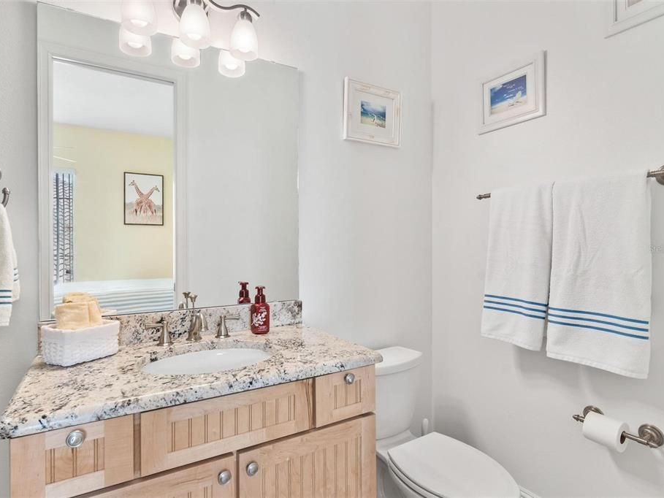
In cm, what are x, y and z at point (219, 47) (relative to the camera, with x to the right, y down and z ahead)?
(-43, -78, 142)

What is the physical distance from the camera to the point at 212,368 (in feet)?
3.92

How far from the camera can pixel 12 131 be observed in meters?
1.10

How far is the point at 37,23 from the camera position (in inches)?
43.9

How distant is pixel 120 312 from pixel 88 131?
0.60 meters

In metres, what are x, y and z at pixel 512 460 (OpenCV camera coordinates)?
(0.80, 0.94, 1.69)

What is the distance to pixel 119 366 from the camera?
982mm

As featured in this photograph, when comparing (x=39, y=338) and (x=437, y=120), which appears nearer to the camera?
(x=39, y=338)

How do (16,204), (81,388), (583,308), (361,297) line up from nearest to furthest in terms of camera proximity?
(81,388) < (16,204) < (583,308) < (361,297)

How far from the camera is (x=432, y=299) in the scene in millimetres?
2049

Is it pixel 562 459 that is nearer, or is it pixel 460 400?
pixel 562 459

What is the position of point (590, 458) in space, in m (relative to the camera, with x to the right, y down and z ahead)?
(0.96, 0.78, 1.43)

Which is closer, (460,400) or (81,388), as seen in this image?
(81,388)

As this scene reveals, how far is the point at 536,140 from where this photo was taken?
1601 millimetres

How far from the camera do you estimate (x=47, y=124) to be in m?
1.13

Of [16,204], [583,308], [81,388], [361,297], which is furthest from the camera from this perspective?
[361,297]

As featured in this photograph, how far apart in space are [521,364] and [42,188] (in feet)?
6.33

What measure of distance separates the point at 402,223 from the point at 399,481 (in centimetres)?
112

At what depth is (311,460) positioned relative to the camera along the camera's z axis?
40.7 inches

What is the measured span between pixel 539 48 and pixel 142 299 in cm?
185

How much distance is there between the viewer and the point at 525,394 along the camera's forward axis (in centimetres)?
165

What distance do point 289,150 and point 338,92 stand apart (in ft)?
1.28

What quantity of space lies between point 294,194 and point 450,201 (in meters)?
0.86
